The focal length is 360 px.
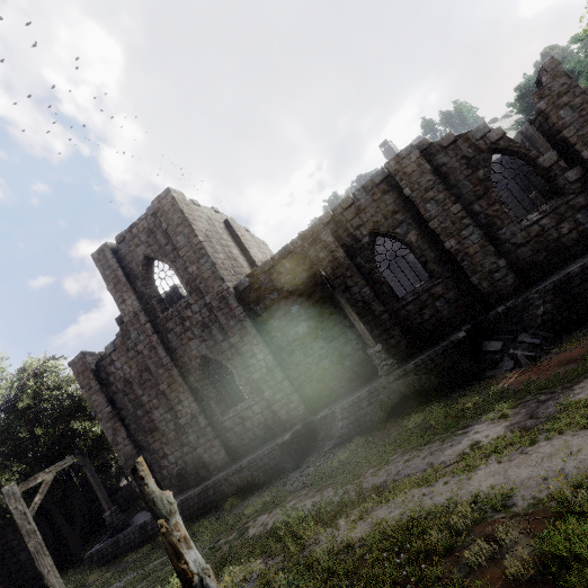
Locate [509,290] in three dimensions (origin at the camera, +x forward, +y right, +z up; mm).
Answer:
(13486, 8026, 149)

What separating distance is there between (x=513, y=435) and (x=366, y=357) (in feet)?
26.5

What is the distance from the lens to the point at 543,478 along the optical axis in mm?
6086

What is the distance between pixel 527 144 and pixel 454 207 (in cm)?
1717

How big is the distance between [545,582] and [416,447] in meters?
5.33

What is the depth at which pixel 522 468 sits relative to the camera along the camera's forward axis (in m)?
6.59

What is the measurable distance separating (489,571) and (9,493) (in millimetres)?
9902

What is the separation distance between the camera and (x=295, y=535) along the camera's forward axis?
921 centimetres

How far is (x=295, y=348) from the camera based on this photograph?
16.4 m

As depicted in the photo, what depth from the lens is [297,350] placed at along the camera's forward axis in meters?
16.4

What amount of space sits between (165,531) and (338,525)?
408cm

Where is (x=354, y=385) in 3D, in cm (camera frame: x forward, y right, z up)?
(1566, 260, -398)

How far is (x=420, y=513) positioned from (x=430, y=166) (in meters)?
12.3

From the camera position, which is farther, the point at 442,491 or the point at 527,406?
the point at 527,406

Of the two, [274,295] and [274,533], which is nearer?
[274,533]

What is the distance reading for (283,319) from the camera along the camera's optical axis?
1650 cm

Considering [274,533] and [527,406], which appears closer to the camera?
[527,406]

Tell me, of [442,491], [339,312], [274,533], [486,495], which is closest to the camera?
[486,495]

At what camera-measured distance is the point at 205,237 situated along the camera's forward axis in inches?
708

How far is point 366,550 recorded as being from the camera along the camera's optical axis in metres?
7.05

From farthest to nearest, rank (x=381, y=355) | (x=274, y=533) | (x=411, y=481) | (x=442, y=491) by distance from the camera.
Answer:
(x=381, y=355) → (x=274, y=533) → (x=411, y=481) → (x=442, y=491)

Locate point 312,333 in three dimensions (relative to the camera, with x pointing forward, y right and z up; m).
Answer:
(16.14, 0.82, -1.79)

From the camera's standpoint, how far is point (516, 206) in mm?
30436
